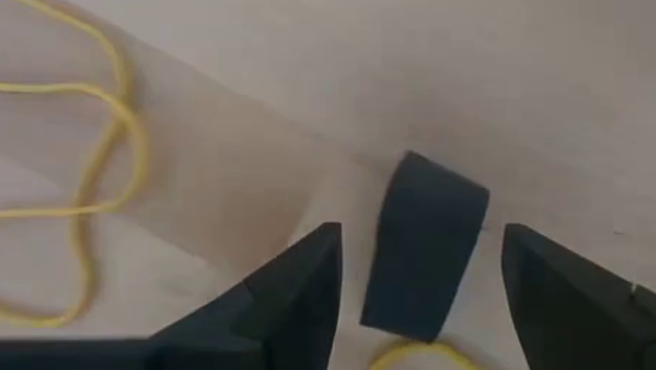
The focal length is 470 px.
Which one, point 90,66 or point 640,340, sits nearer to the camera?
point 640,340

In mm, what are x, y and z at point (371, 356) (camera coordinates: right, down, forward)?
(13, 49, 136)

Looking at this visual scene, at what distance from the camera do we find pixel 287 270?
82mm

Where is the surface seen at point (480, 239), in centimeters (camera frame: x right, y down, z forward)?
(4.2, 1.5, 12.7)

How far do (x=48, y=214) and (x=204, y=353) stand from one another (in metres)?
0.117

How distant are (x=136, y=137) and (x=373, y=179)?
65 millimetres

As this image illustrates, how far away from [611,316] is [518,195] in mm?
64

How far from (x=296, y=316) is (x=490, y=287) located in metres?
0.077

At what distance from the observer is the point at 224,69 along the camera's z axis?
128 mm

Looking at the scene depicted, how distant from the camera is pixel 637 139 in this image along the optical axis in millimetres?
118

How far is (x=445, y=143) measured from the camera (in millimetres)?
124

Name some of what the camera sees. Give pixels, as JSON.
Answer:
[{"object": "wide dark rubber band", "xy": [422, 246]}]

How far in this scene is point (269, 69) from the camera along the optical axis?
126mm

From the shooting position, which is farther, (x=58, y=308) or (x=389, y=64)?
(x=58, y=308)

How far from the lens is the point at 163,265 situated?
5.46 inches

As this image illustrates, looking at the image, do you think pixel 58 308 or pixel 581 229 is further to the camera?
pixel 58 308

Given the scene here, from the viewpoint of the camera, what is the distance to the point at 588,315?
0.227ft

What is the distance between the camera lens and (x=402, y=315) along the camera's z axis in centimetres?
13.1
